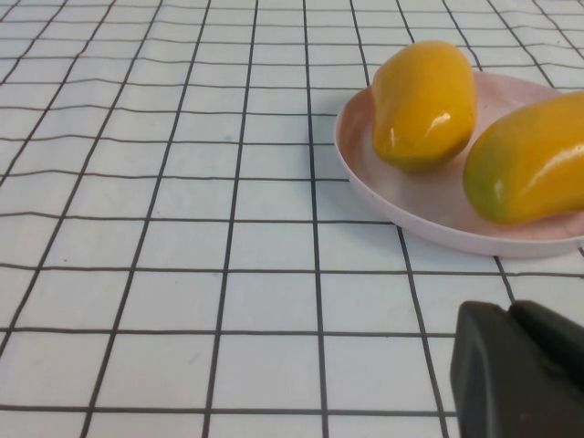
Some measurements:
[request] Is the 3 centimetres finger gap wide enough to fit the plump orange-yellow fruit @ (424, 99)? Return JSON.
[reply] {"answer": false}
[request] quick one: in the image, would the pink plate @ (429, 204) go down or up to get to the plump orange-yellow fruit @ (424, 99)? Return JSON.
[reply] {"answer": "up"}
